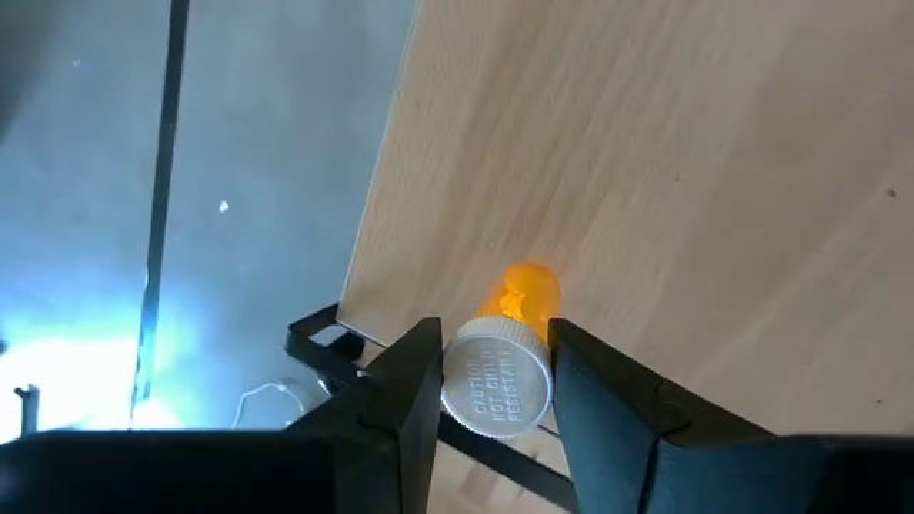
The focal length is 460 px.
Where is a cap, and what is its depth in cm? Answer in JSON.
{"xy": [496, 390], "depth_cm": 10.3}
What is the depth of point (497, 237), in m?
0.169
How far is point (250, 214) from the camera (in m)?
1.134
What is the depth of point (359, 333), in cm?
20.2
